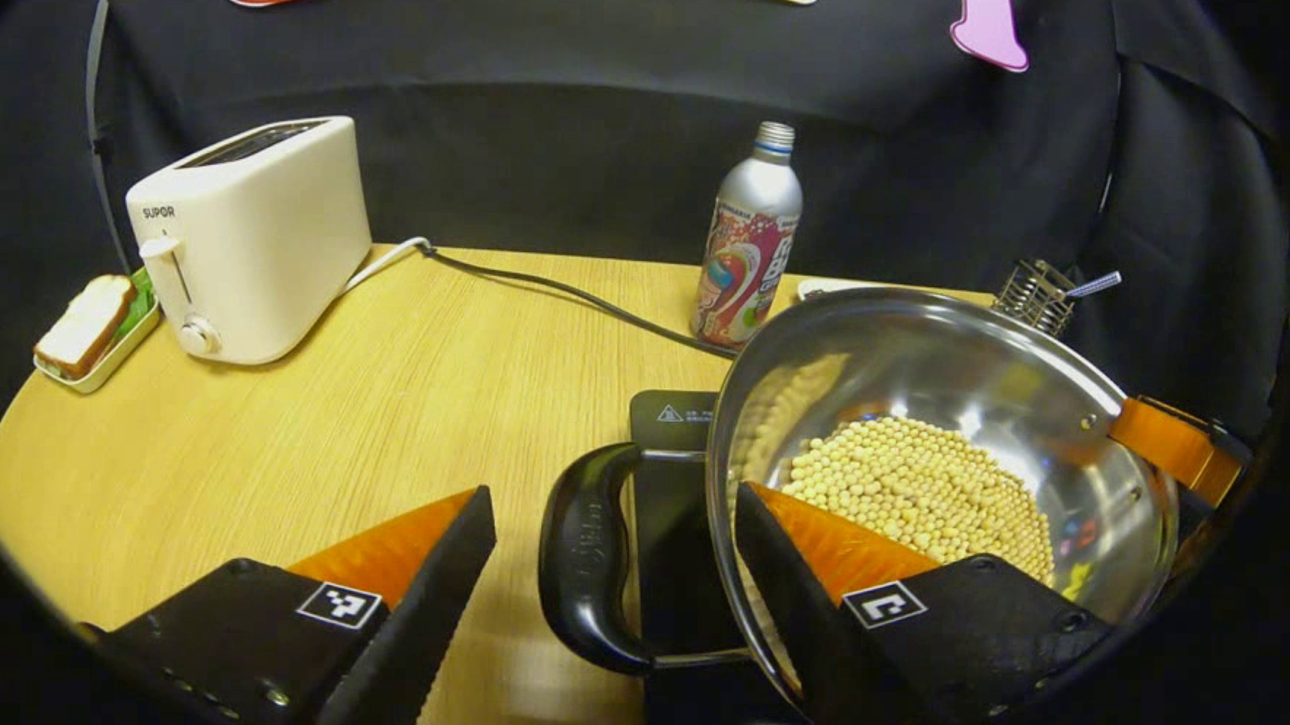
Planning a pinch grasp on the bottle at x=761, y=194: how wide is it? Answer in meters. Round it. ~0.06 m
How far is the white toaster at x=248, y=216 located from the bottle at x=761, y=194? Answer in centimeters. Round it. ~34 cm
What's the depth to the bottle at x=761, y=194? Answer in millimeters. ~288 mm
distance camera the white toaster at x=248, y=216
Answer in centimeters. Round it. ~23 cm
